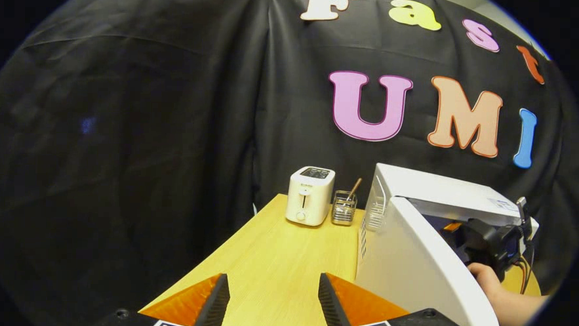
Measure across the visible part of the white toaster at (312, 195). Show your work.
Real span ≈ 12.7 cm
Endpoints: (288, 191), (330, 199)
Apparent span = √((330 − 288)² + (199 − 191)²) = 43 px
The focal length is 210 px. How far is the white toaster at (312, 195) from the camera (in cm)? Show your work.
Depth = focal length × real span ÷ apparent span = 210 × 12.7 ÷ 43 = 62.0 cm
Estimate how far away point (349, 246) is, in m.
0.529
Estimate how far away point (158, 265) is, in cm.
52.0
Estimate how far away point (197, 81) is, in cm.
51.9
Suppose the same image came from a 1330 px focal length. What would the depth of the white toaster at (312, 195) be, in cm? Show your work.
Depth = focal length × real span ÷ apparent span = 1330 × 12.7 ÷ 43 = 392.8 cm
